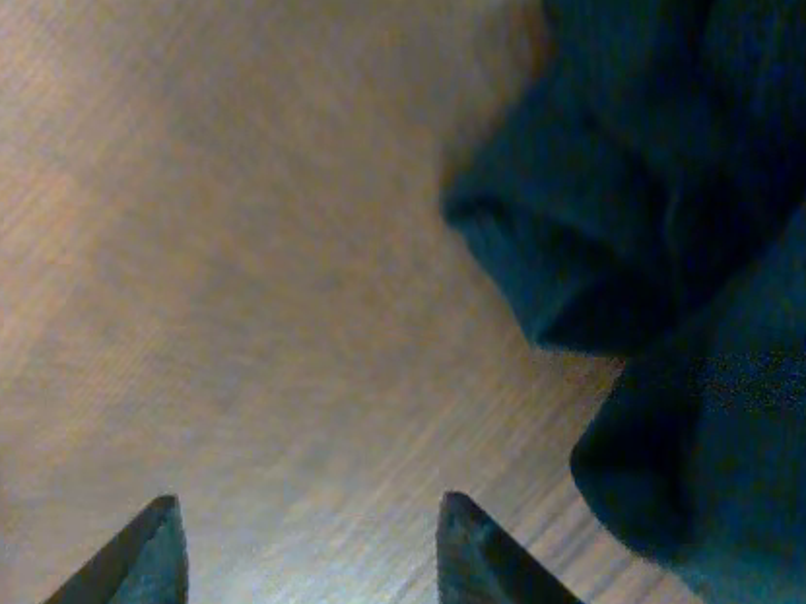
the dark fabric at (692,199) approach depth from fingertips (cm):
6
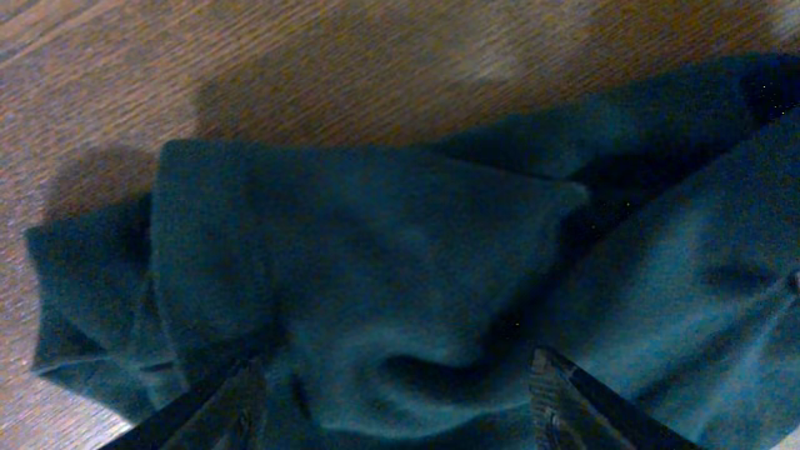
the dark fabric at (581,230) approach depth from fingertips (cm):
4
